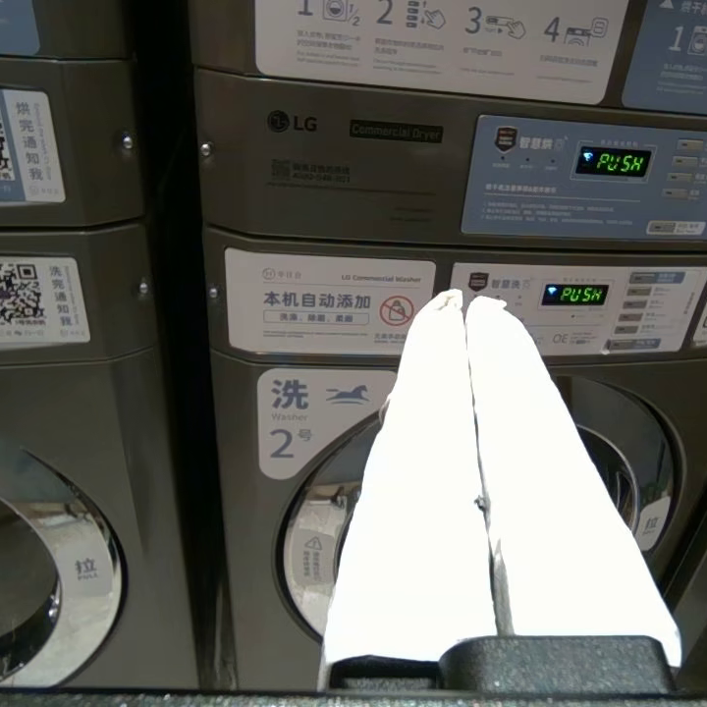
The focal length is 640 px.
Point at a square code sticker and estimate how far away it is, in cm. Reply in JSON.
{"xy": [18, 293], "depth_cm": 56.2}
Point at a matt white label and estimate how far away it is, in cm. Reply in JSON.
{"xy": [516, 47], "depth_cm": 50.3}
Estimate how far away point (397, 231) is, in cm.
57.5
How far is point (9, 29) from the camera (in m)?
0.452
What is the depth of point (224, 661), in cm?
99.1
